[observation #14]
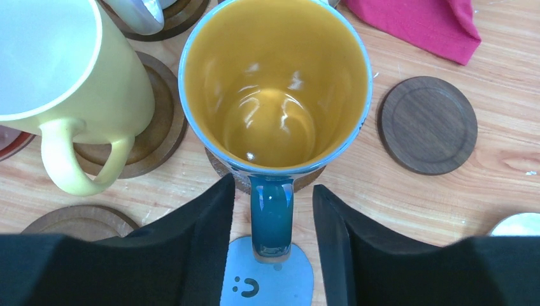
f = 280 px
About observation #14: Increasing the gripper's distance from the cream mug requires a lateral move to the right.
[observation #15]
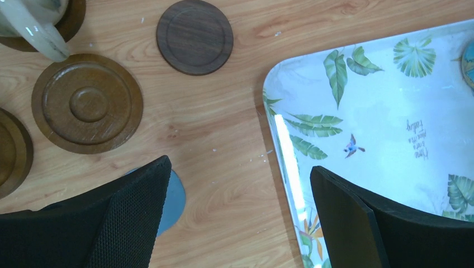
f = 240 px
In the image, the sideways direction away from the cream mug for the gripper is right.
